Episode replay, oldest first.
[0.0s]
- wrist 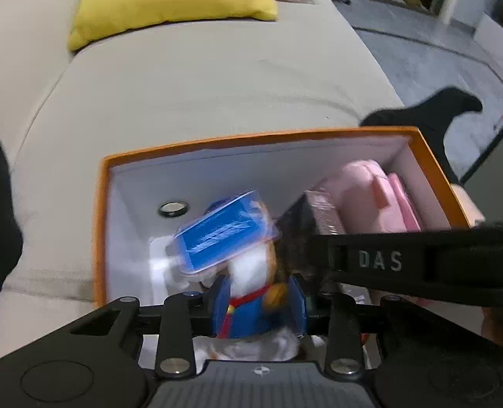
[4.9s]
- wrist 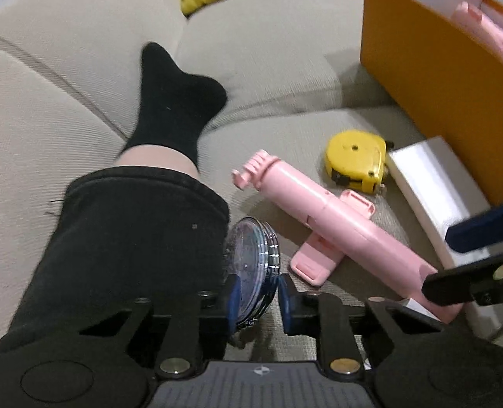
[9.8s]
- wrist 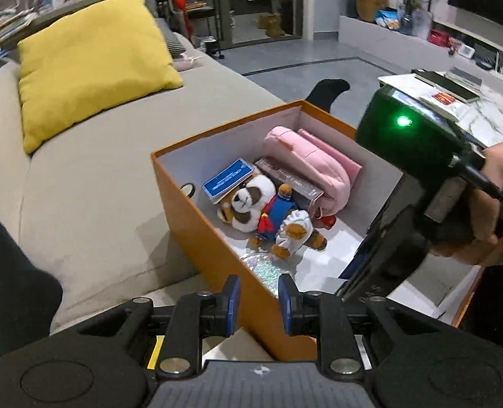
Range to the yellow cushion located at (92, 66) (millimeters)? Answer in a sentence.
The range from the camera to the yellow cushion located at (92, 66) is 644 millimeters.
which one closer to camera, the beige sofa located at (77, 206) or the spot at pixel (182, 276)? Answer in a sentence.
Comparing the beige sofa located at (77, 206) and the spot at pixel (182, 276), the smaller distance from the camera belongs to the spot at pixel (182, 276).
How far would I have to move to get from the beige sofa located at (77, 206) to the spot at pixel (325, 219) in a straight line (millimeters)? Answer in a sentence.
The beige sofa located at (77, 206) and the spot at pixel (325, 219) sit about 398 millimeters from each other.
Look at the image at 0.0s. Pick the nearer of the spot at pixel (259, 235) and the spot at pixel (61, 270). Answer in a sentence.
Of the spot at pixel (259, 235) and the spot at pixel (61, 270), the one in front from the camera's view is the spot at pixel (259, 235).
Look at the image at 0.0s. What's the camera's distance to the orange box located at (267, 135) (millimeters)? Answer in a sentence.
The depth of the orange box located at (267, 135) is 169 millimeters.
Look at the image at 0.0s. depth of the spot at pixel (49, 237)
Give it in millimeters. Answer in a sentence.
The camera depth at the spot at pixel (49, 237) is 263 millimeters.
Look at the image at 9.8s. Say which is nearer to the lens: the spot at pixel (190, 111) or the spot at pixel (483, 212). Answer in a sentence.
For the spot at pixel (190, 111) versus the spot at pixel (483, 212), closer to the camera is the spot at pixel (483, 212).
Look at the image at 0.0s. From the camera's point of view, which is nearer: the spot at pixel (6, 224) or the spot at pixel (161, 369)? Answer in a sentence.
In the comparison between the spot at pixel (6, 224) and the spot at pixel (161, 369), the closer to the camera is the spot at pixel (161, 369).
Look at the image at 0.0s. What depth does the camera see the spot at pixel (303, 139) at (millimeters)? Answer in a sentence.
The photo places the spot at pixel (303, 139) at a depth of 176 millimeters.
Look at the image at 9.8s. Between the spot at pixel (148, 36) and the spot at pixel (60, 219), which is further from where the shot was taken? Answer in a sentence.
Given the spot at pixel (60, 219) and the spot at pixel (148, 36), the farther one from the lens is the spot at pixel (148, 36).
